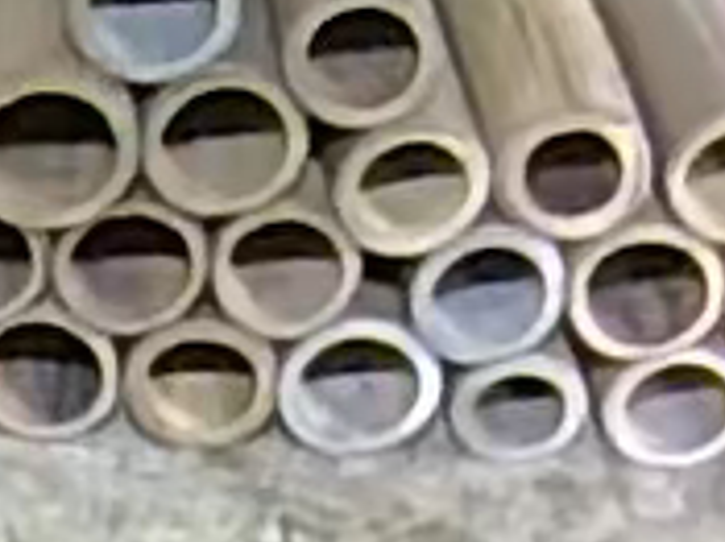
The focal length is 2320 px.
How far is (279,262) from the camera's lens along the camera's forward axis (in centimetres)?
86.0

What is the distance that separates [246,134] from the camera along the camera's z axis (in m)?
0.792

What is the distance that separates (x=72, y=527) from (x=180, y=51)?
16.7 centimetres

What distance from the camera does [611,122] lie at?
2.556 feet

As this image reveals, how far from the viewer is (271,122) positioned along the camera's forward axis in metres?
0.783

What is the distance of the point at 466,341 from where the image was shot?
0.835 metres

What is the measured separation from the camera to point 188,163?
795 millimetres

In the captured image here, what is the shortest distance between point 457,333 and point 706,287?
0.291 feet

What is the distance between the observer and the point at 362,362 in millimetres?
860

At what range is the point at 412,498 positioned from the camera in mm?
835

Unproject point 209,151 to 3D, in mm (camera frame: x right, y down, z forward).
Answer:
(-53, -41, 796)

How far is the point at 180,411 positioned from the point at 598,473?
0.509 ft

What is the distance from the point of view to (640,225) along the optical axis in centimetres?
80.1

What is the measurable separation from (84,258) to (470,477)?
0.161m

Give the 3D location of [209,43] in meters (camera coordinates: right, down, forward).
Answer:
(-0.050, -0.075, 0.758)

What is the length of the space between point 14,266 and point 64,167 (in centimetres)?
4.2

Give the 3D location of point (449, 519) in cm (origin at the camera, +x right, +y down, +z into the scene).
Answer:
(3.0, 8.7, 82.8)
